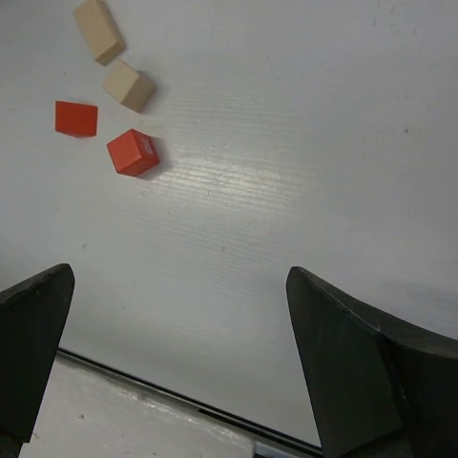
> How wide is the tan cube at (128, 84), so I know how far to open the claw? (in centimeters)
4.1 centimeters wide.
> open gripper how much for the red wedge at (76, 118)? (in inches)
I'd estimate 1.5 inches.
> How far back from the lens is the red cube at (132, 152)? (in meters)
I'd estimate 0.315 meters.
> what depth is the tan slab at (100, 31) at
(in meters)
Roughly 0.346 meters from the viewpoint.
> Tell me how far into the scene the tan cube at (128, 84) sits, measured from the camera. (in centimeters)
Looks like 31.8 centimeters.
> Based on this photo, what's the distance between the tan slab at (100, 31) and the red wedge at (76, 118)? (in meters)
My estimate is 0.084 meters.
